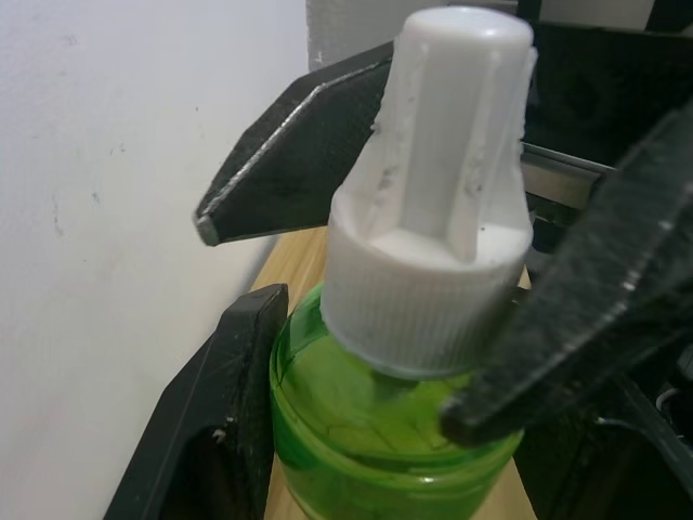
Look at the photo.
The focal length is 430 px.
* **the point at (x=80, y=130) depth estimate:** 26 centimeters
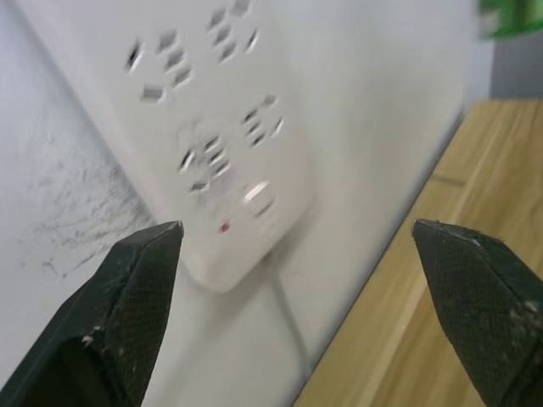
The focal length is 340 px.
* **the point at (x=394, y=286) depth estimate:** 34 centimeters
